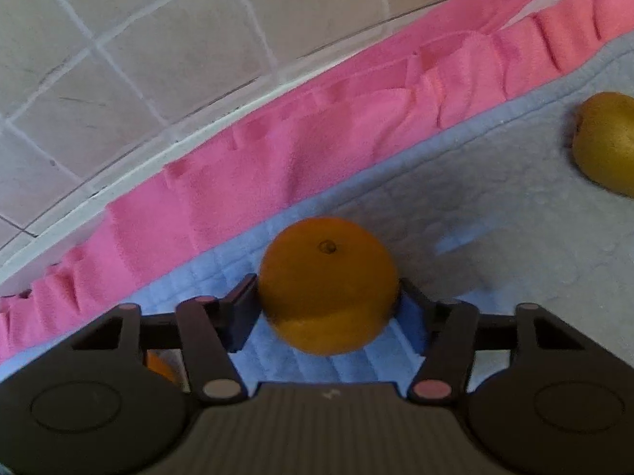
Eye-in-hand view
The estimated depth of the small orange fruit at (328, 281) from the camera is 11.5 centimetres.
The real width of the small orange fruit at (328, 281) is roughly 4.8 centimetres.
